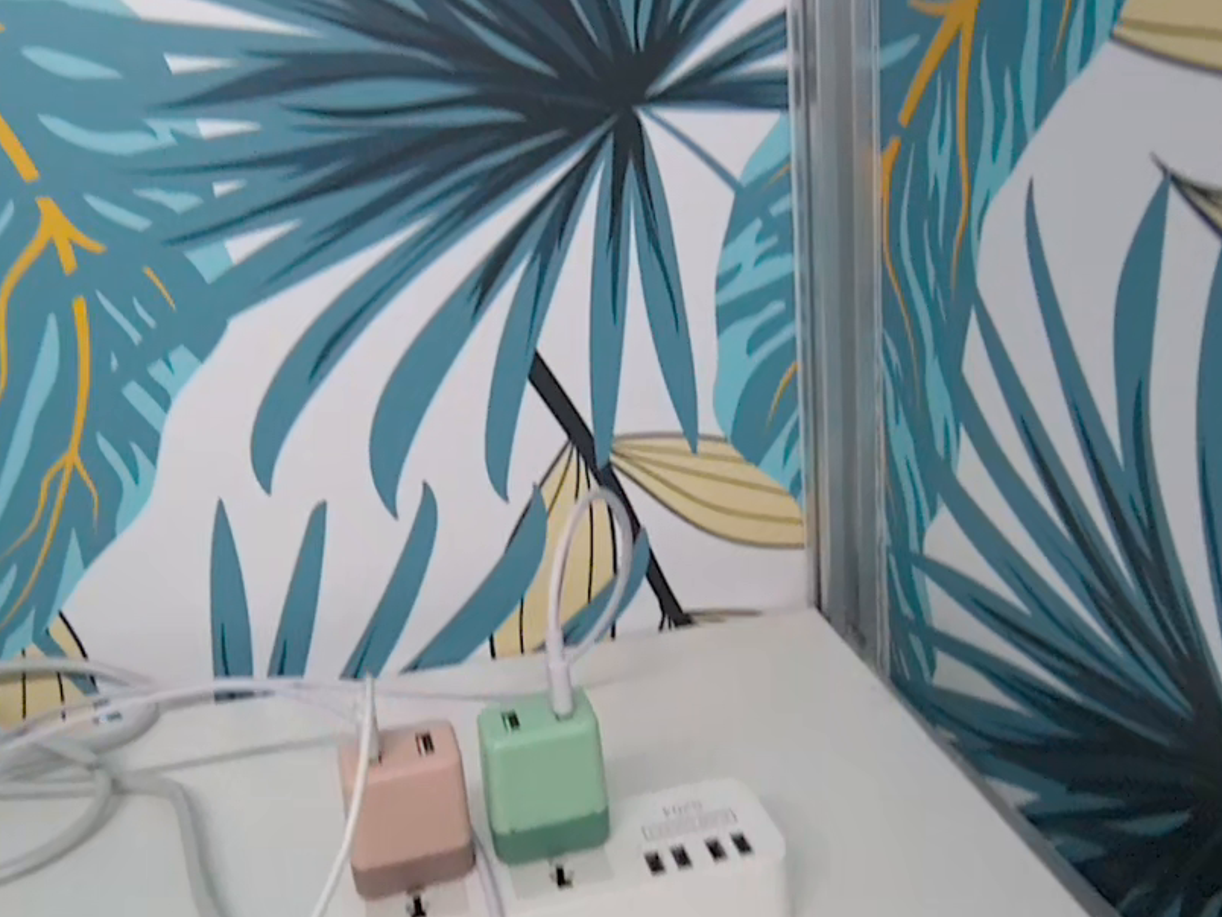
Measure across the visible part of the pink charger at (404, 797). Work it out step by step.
True size ≈ 5.0 cm
Endpoints: (395, 733), (417, 888)
Apparent size = √((417 − 395)² + (888 − 733)²) = 157 px
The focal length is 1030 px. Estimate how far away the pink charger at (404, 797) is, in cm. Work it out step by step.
Distance from the camera = focal length × true size / apparent size = 1030 × 5.0 / 157 = 32.8 cm
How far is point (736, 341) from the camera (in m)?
0.58
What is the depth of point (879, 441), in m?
0.57
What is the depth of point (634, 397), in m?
0.58
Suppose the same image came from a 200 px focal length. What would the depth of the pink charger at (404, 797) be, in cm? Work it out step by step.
Distance from the camera = focal length × true size / apparent size = 200 × 5.0 / 157 = 6.4 cm
